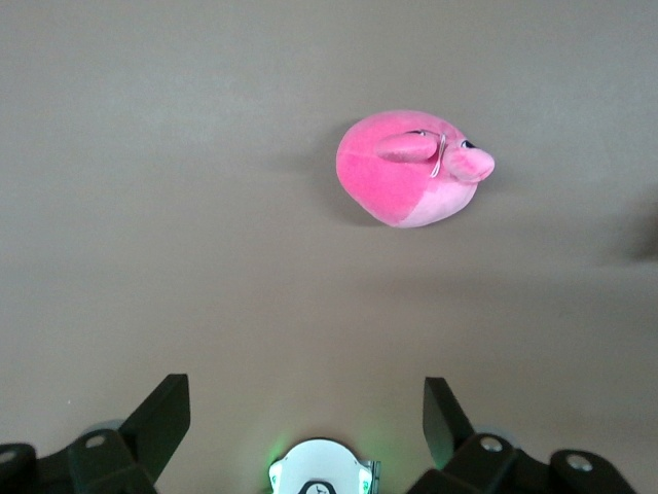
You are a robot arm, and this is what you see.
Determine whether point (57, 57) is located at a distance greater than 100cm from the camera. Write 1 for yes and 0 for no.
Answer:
0
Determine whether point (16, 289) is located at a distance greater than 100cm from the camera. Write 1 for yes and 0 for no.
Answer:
0
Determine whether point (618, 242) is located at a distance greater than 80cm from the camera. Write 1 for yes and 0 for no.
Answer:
0
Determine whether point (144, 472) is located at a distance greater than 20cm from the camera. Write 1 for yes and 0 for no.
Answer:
0
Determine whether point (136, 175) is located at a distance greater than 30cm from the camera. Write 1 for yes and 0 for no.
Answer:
1
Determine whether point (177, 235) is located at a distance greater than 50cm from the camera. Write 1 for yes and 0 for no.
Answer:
1
